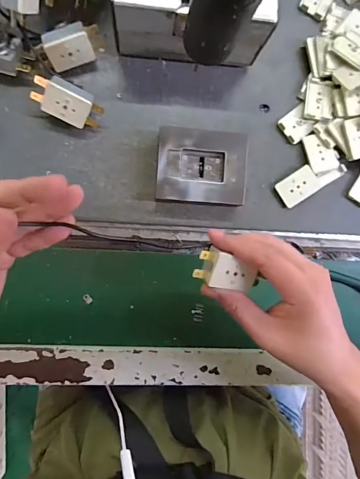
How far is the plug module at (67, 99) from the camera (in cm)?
32.3
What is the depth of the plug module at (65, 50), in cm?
32.2
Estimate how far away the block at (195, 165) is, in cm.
33.9
